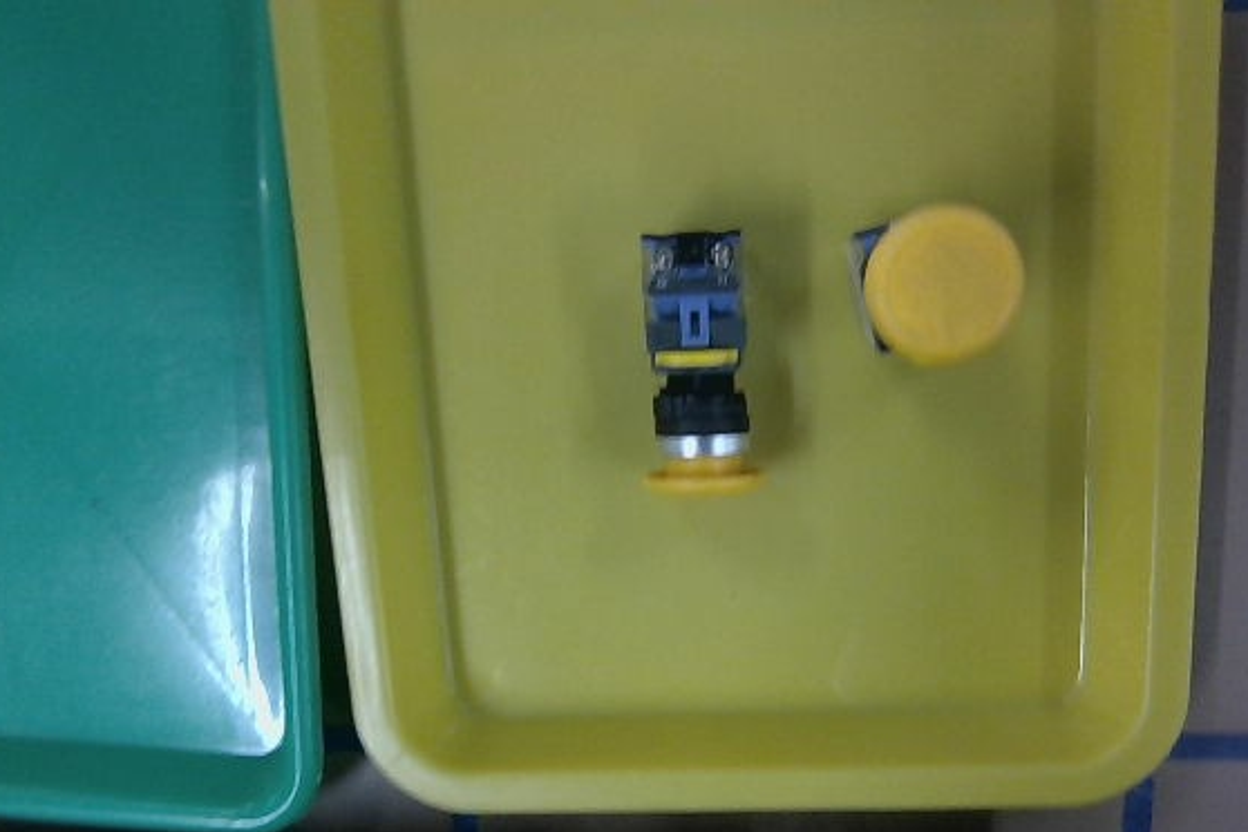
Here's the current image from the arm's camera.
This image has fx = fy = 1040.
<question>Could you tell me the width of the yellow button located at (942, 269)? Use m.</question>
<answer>0.038 m</answer>
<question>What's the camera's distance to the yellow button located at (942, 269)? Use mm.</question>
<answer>256 mm</answer>
